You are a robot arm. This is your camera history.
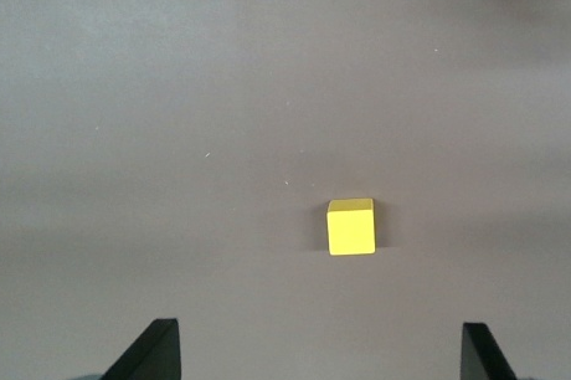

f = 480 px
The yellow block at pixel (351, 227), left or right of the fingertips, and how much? About 0.9 centimeters to the right, I think.
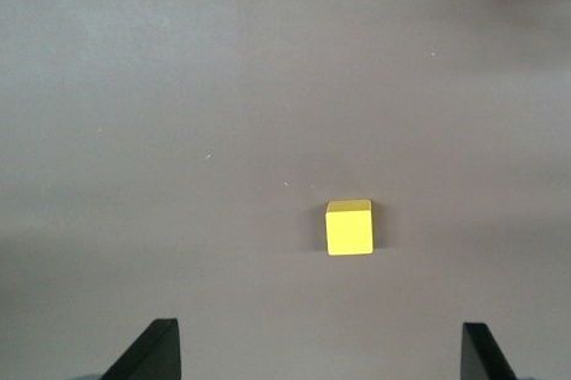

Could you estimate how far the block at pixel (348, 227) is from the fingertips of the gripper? roughly 34.9 centimeters
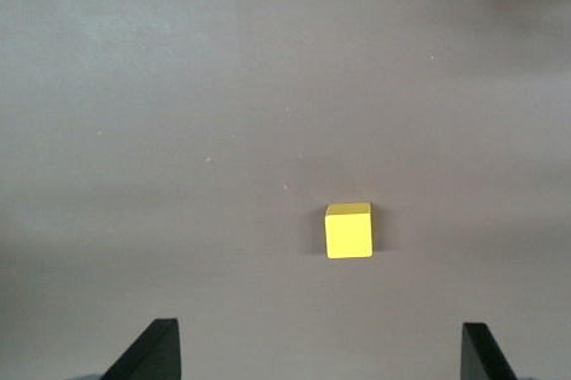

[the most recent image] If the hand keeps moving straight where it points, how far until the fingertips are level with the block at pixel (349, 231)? It's 34.7 centimeters.
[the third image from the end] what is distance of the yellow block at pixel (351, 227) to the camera It's roughly 50.4 centimeters from the lens.
